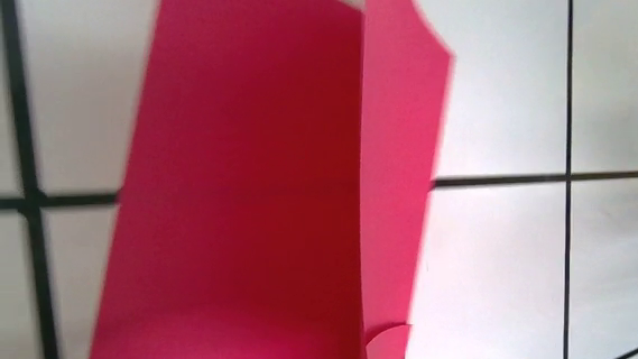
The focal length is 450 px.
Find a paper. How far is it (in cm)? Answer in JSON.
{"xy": [238, 267], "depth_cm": 12.1}
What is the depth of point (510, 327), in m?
0.19
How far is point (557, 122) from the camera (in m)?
0.19
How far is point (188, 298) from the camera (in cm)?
11.5
